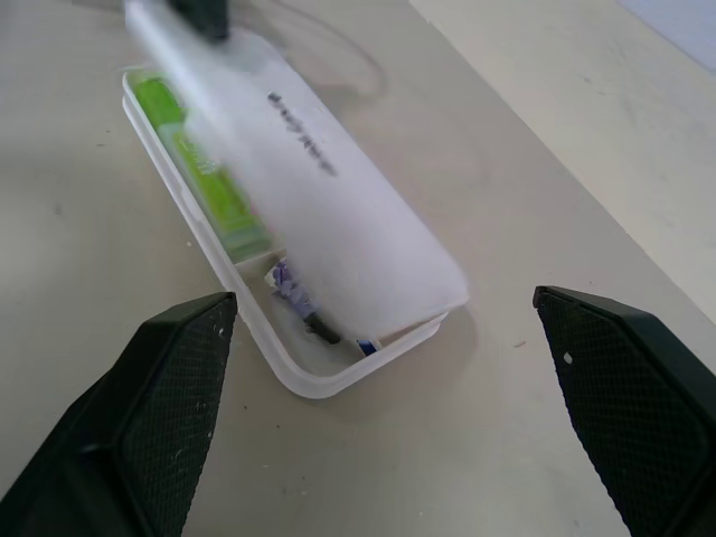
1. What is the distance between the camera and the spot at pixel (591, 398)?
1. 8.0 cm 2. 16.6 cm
1.
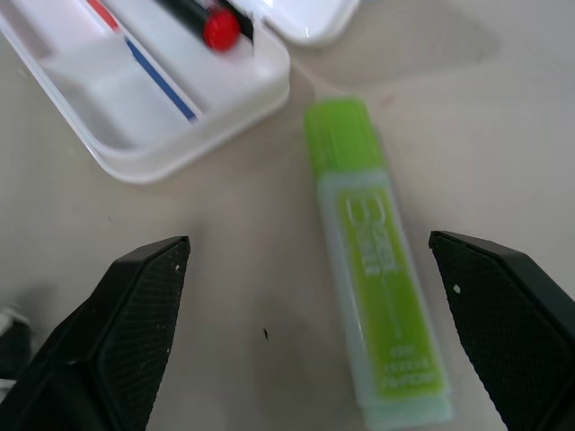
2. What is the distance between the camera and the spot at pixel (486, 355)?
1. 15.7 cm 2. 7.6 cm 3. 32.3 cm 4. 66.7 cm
2.
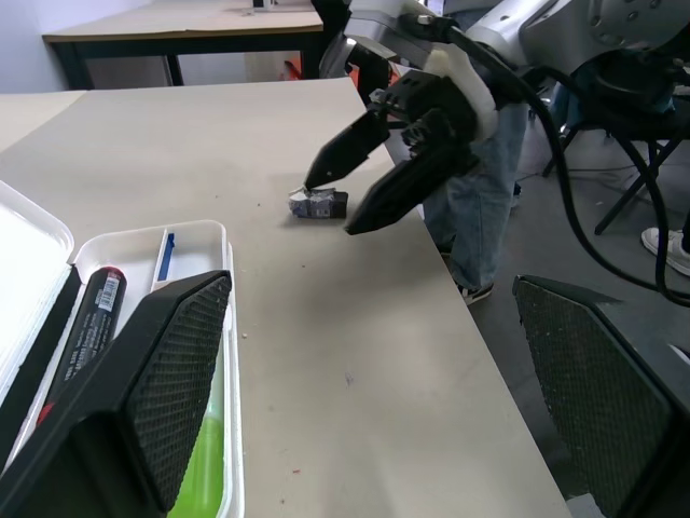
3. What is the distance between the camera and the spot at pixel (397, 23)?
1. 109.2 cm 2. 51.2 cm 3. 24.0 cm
3.
